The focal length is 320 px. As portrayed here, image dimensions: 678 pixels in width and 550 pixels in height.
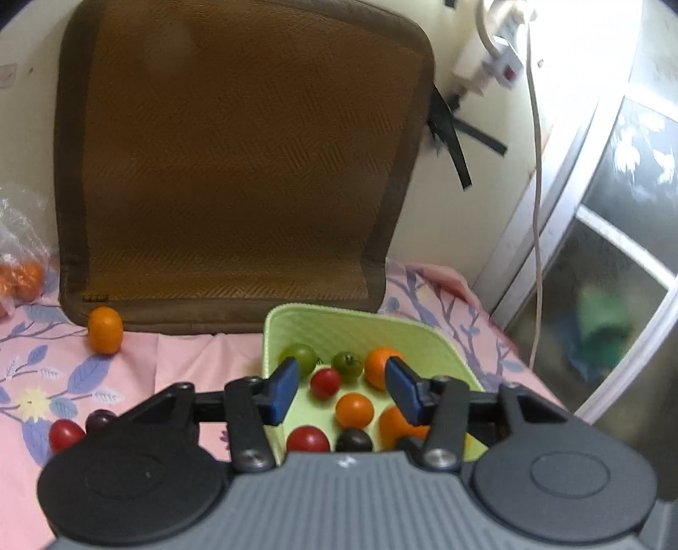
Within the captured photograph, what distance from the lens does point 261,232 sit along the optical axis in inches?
12.04

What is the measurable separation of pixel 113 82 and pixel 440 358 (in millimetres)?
382

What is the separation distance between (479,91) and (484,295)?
38.0 centimetres

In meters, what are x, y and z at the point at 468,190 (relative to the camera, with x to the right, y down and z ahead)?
(0.179, -0.146, 0.421)

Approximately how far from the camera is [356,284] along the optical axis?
1.237 ft

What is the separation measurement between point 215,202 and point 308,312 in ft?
0.45

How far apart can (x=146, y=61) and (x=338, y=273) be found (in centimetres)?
30.7

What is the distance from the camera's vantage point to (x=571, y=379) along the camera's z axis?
44.0 cm

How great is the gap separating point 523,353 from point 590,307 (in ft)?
0.53

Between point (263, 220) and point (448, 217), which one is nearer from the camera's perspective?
point (263, 220)

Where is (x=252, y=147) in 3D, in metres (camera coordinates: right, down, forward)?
(-0.084, -0.127, 0.253)

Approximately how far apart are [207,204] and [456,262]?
395 millimetres

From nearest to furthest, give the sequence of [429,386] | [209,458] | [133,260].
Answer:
[209,458], [429,386], [133,260]

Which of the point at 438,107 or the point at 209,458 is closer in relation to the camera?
the point at 209,458

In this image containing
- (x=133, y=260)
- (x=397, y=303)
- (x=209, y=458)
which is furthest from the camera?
(x=397, y=303)

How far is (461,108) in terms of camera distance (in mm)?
332

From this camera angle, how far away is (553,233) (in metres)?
0.47

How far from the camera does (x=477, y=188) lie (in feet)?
1.40

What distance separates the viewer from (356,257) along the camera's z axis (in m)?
0.38

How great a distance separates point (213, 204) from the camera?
0.27 m

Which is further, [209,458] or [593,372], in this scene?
[593,372]

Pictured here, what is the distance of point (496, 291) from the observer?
0.55m

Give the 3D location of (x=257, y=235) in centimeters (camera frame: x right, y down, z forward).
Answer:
(-9.0, -5.5, 30.5)
